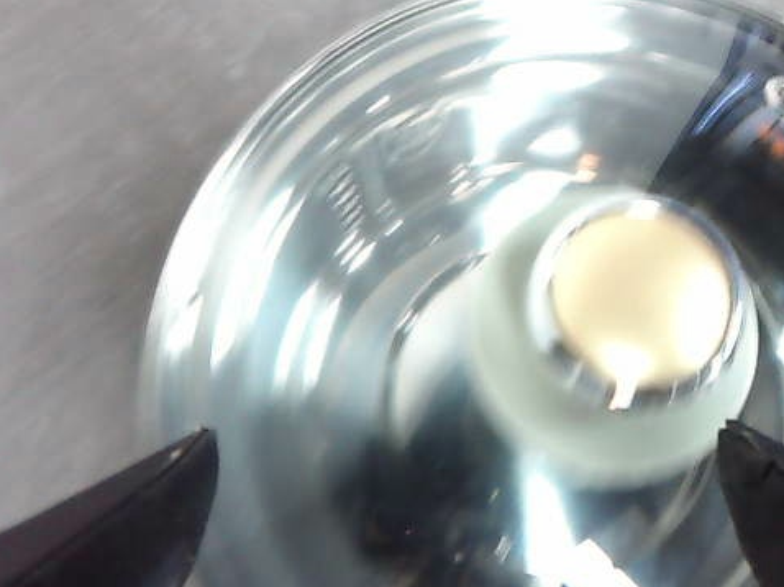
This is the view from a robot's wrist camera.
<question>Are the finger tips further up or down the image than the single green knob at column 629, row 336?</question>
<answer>Down.</answer>
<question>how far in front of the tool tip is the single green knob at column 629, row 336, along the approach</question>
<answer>Around 2.9 cm.</answer>
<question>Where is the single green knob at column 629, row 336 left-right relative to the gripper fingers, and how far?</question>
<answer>Right by 3.4 cm.</answer>
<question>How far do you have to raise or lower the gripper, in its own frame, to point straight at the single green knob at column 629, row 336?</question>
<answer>Up by 0.9 cm.</answer>
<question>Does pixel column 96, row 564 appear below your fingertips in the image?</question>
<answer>Yes.</answer>
